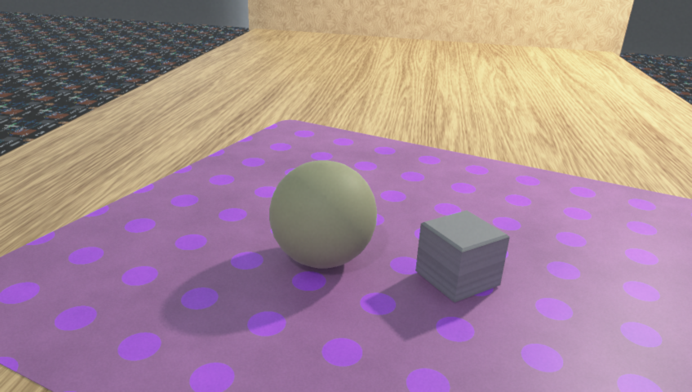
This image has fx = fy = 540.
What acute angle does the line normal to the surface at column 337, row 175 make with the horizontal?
67 deg
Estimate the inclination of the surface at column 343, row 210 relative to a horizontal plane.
62 deg
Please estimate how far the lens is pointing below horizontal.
26 deg
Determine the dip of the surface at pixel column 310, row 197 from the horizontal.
49 deg
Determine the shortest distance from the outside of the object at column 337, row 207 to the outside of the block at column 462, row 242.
2.3 cm
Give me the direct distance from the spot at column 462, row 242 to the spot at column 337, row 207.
6.2 cm
